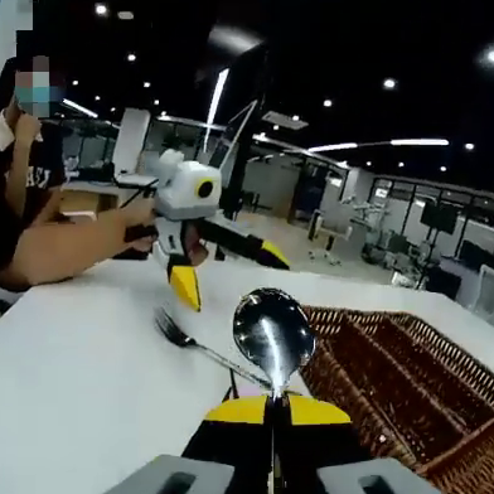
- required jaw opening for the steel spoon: 3.9 cm.
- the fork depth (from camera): 28.8 cm.
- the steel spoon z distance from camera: 13.6 cm.
